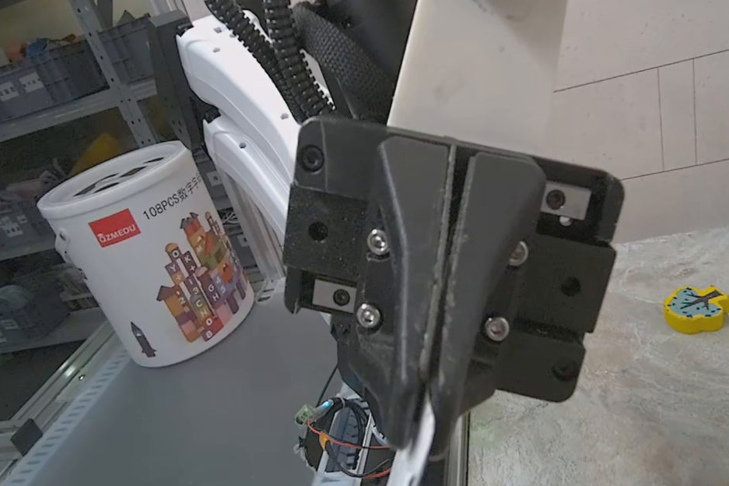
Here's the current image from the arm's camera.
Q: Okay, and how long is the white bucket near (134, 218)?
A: ~263 mm
